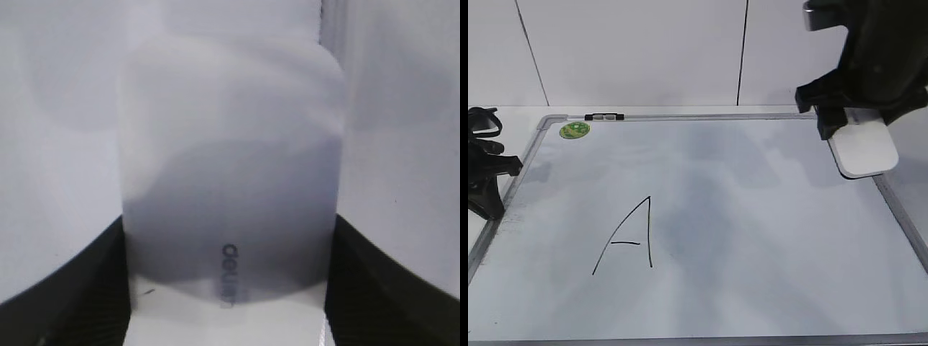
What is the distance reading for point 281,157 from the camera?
0.10 metres

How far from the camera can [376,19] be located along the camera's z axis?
315mm

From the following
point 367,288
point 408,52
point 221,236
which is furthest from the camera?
point 408,52

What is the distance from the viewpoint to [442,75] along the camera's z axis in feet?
1.07

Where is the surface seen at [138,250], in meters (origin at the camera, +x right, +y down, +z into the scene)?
(-0.027, 0.026, 0.102)

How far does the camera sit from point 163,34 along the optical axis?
28.0 cm

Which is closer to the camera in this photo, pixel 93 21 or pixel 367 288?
pixel 367 288

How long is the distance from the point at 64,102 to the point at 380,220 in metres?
0.28

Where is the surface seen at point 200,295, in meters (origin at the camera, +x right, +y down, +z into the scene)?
(-0.009, 0.040, 0.106)

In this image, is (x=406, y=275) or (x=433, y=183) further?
(x=433, y=183)

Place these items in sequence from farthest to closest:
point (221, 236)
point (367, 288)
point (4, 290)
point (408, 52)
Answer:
point (408, 52), point (4, 290), point (221, 236), point (367, 288)

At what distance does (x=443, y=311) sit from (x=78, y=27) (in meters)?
0.28

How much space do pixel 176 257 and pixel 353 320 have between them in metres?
0.05

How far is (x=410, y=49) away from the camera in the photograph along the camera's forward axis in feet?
1.05

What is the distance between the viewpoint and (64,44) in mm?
266

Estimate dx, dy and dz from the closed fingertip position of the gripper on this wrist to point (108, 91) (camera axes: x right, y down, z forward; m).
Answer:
(-0.093, -0.078, 0.150)

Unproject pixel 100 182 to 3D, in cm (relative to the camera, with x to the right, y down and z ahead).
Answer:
(-10.0, 1.7, 26.9)

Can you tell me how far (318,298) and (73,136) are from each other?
0.730 ft

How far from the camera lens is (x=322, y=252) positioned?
0.344 ft

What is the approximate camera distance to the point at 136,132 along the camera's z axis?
0.10 m

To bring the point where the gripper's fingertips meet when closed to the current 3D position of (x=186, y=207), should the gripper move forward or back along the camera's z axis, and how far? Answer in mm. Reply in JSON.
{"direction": "back", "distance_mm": 23}

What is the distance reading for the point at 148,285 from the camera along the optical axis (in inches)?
4.14

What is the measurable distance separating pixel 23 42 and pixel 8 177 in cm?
9.9

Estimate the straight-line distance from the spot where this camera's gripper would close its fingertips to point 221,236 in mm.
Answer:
21

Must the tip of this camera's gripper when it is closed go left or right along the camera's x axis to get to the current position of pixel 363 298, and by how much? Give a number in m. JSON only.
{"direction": "right", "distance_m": 0.031}

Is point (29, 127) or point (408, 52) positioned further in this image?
point (408, 52)

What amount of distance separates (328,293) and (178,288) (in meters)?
0.04
